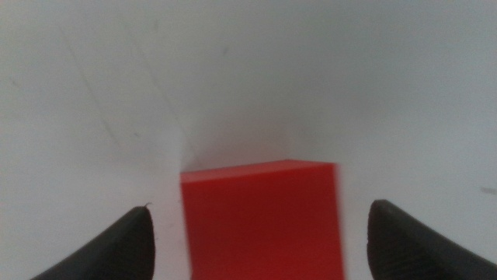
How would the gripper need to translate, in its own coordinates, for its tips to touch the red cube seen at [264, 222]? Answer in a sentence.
The fingertips need to go 0.001 meters right, 0.004 meters up and 0.000 meters forward.
